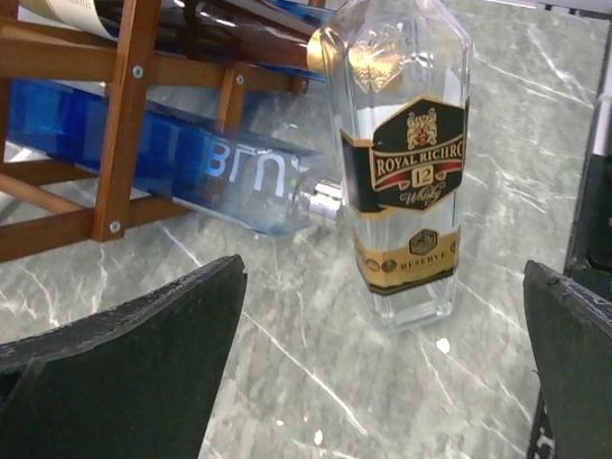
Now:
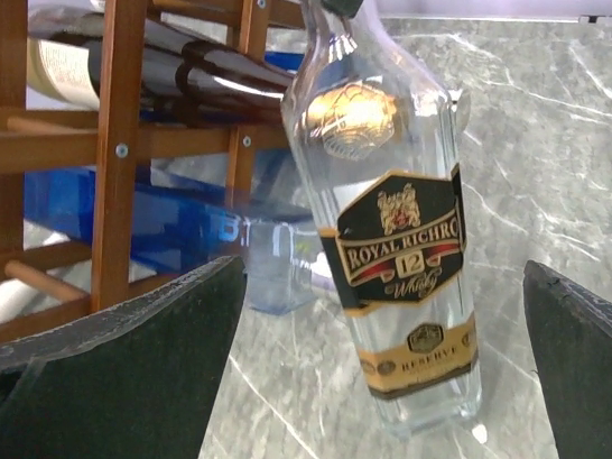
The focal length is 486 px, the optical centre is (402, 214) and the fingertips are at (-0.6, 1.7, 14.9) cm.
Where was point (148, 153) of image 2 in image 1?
[154, 78]
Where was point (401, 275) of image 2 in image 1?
[414, 185]
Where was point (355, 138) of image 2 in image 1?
[393, 67]
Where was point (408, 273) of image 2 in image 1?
[420, 184]
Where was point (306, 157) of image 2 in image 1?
[350, 80]
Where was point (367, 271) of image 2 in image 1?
[389, 178]
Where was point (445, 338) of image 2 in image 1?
[438, 244]
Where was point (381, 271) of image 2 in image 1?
[400, 180]
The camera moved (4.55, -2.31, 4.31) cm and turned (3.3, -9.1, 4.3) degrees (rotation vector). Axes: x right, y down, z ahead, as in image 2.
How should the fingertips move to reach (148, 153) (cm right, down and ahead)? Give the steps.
In image 1: (154, 78)
Lens distortion: small
With the camera's turn undone = (154, 78) rotated by (-3.3, 9.1, -4.3) degrees = (240, 130)
Shift in x = 240 - 148 = 92 px
Pixels from centre = 240 - 402 = -162 px
Depth = (focal length · move right - pixels from centre · move ahead) / shift = (486 · 4.55 - (-162) · 4.31) / 92 = (2211.3 - (-698.22)) / 92 = 2909.52 / 92 = 31.6 cm
Right of the camera ≈ -16.7 cm
Down from the camera ≈ -4.0 cm
From the fingertips = (right, down, depth) - fingertips = (-16.7, -4.0, 31.6) - (-0.6, 1.7, 14.9) = (-16.1, -5.7, 16.7) cm
Between the fingers? no
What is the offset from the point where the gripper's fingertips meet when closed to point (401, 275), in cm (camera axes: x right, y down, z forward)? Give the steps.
In image 1: (414, 185)
Lens distortion: small
With the camera's turn undone = (414, 185) rotated by (-3.3, 9.1, -4.3) degrees = (491, 209)
Shift in x = 491 - 401 = 90 px
Pixels from centre = 491 - 402 = 89 px
Depth = (focal length · move right - pixels from centre · move ahead) / shift = (486 · 4.55 - 89 · 4.31) / 90 = (2211.3 - 383.59) / 90 = 1827.71 / 90 = 20.3 cm
Right of the camera = (x - centre x) · depth / focal length = (401 - 402) · 20.3 / 486 = 0.0 cm
Down from the camera = (y - centre y) · depth / focal length = (275 - 214) · 20.3 / 486 = 2.5 cm
From the fingertips = (right, down, depth) - fingertips = (0.0, 2.5, 20.3) - (-0.6, 1.7, 14.9) = (0.6, 0.8, 5.4) cm
Between the fingers? no
